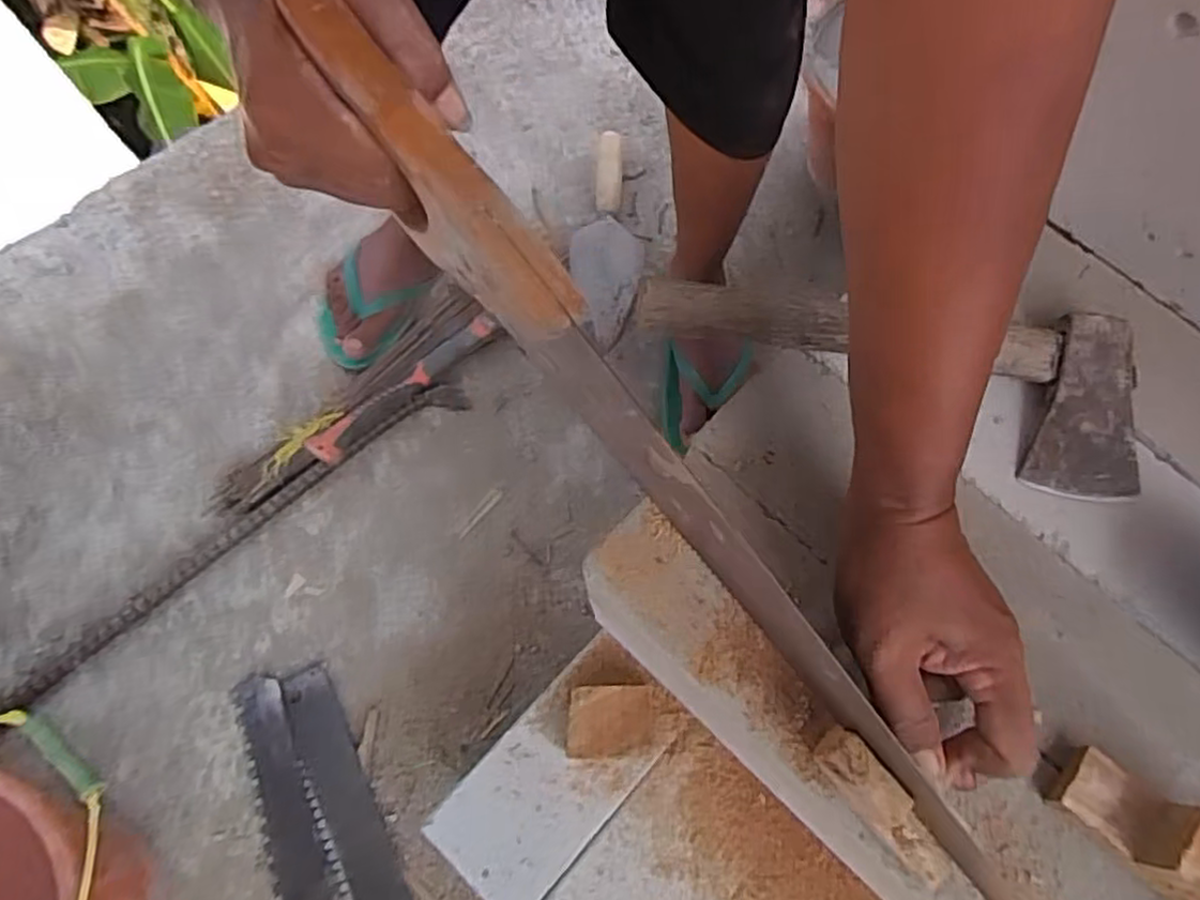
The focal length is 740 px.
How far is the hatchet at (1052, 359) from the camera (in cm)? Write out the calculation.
Edges: (636, 316), (1134, 353)
Actual size ≈ 30.6 cm
Size in the image = √((1134 - 636)² + (353 - 316)²) = 499 px
Distance = focal length × actual size / size in the image = 740 × 30.6 / 499 = 45.4 cm
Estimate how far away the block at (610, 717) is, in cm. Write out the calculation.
Edges: (565, 722), (655, 722)
Actual size ≈ 6.7 cm
Size in the image = 655 - 565 = 90 px
Distance = focal length × actual size / size in the image = 740 × 6.7 / 90 = 55.1 cm
